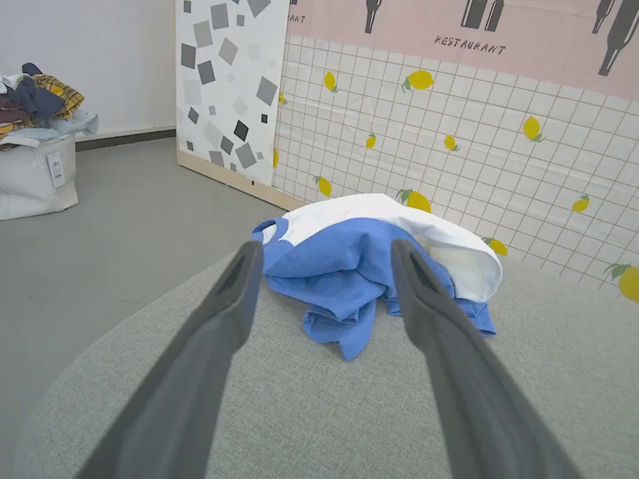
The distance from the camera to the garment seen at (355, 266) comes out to 30.9 cm.
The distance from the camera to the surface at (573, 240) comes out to 85.5 cm.
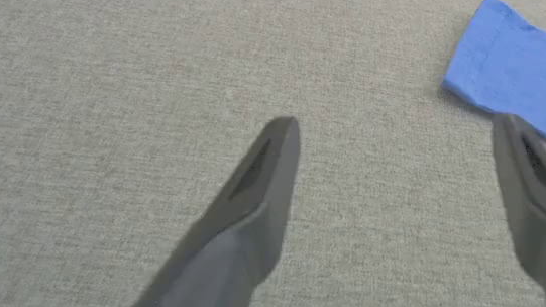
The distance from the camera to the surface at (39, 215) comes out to 18.1 cm.
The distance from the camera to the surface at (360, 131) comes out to 21.0 cm.
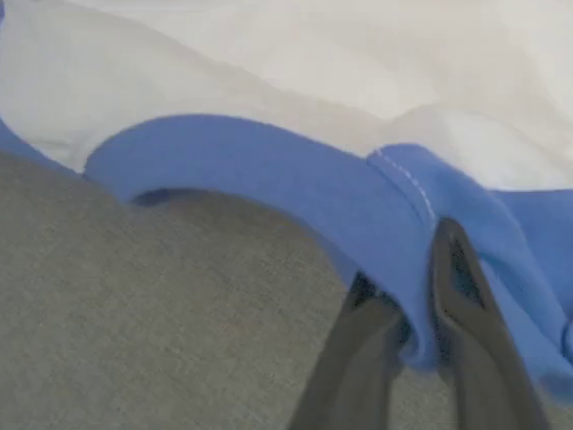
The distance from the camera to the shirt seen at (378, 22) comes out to 20.7 cm.
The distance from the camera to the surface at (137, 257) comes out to 21.7 cm.
